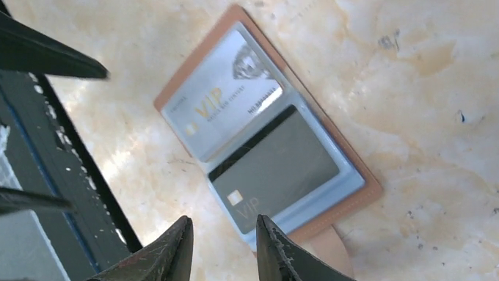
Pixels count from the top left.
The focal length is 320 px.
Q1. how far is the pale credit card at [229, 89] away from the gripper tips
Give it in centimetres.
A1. 11.1 centimetres, roughly.

